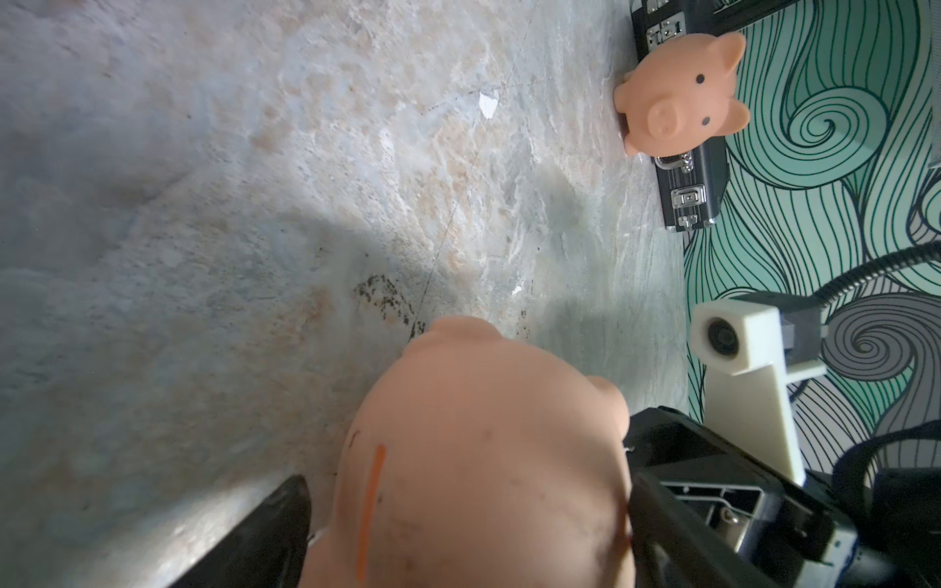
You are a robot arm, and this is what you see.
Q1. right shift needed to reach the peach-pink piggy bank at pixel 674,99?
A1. Yes

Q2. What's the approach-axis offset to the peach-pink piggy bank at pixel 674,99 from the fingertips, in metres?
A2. Around 0.315 m to go.

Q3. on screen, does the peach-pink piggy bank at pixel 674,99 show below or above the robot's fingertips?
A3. In the photo, the peach-pink piggy bank at pixel 674,99 is above the robot's fingertips.

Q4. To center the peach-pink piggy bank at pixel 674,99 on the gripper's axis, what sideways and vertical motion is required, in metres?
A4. It's 0.210 m to the right and 0.108 m up in the gripper's frame.

